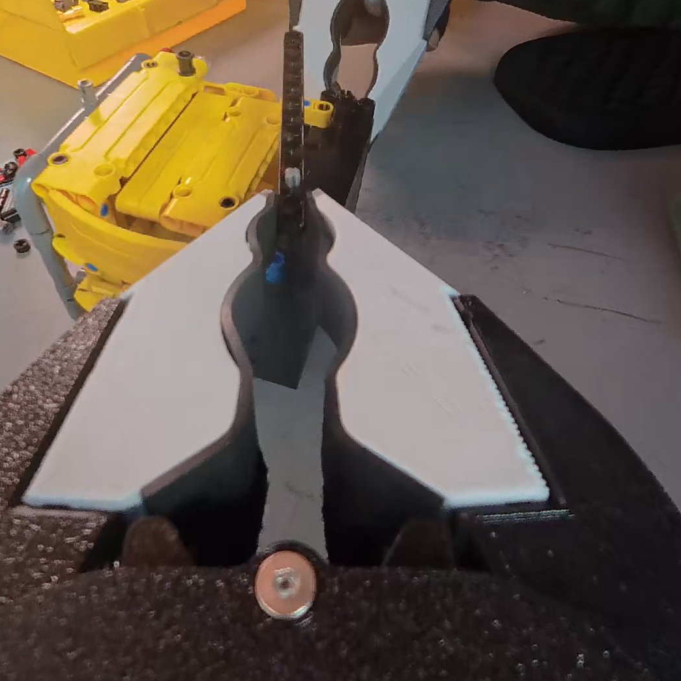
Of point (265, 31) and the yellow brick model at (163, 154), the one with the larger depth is point (265, 31).
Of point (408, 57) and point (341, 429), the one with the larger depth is point (408, 57).
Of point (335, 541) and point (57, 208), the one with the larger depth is point (335, 541).
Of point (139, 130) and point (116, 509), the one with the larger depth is point (139, 130).
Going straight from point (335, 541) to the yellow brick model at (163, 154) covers 6 inches.
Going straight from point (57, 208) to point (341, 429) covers 5 inches.
